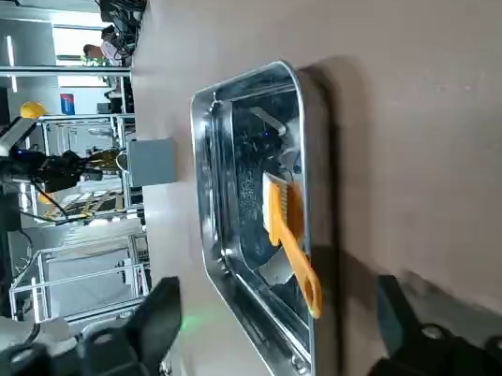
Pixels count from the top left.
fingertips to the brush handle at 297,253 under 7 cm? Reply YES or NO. YES
